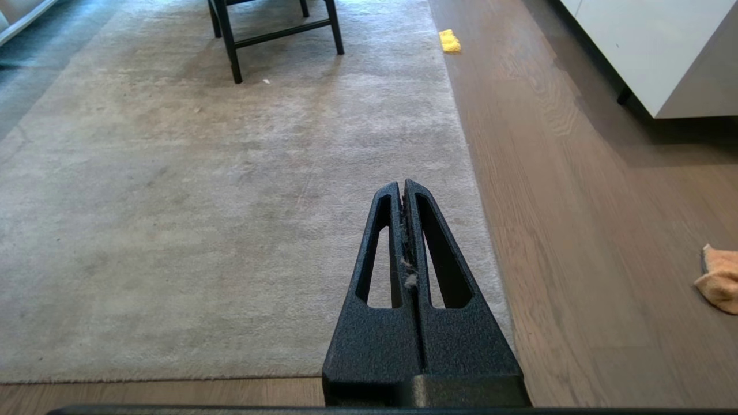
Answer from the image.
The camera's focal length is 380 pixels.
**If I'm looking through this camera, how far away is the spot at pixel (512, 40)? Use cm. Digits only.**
147.1

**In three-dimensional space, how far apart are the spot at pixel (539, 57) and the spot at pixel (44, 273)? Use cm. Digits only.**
164.9

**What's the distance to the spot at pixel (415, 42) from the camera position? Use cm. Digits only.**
146.6

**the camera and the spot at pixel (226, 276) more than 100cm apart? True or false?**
false

